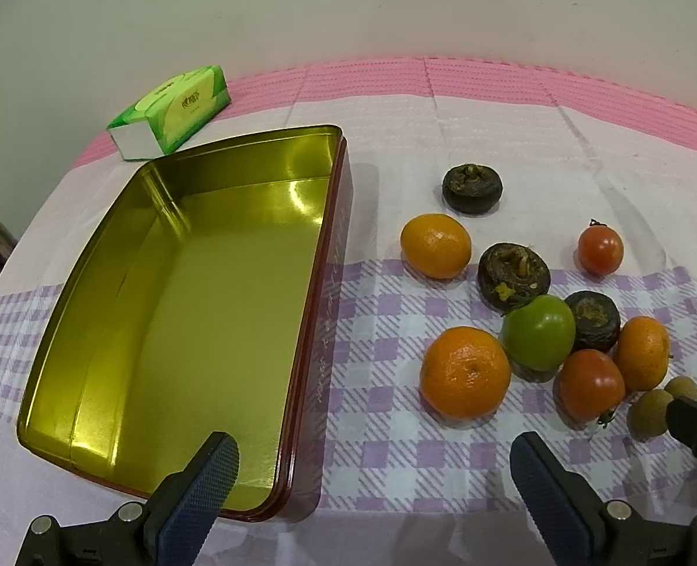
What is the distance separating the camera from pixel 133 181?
25.0 centimetres

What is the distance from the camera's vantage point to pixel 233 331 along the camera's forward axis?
0.20 meters

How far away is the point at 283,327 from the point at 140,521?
0.468ft

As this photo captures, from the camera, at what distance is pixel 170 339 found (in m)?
0.21

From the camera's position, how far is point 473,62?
1.384 feet

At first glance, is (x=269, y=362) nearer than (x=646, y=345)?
No

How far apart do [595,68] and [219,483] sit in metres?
0.64

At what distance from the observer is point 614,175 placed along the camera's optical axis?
0.811 feet

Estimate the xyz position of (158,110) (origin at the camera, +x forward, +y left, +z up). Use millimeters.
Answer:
(330, 213, 200)

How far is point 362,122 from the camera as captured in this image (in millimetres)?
331

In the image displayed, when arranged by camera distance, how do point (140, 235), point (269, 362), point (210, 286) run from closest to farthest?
1. point (269, 362)
2. point (210, 286)
3. point (140, 235)

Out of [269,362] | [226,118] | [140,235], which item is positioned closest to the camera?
[269,362]

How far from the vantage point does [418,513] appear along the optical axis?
0.425 feet

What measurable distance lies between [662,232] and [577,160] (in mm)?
101

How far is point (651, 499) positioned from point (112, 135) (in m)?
0.60

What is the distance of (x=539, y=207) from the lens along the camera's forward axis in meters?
0.23

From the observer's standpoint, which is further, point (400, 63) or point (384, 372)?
point (400, 63)

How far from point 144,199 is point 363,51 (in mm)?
376

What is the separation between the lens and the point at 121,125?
340mm

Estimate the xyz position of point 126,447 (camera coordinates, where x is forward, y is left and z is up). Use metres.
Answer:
(0.166, 0.133, -0.090)

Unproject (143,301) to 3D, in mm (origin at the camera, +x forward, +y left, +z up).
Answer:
(230, 148, -9)

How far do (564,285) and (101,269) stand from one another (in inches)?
12.29

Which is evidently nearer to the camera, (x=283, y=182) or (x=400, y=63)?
(x=283, y=182)
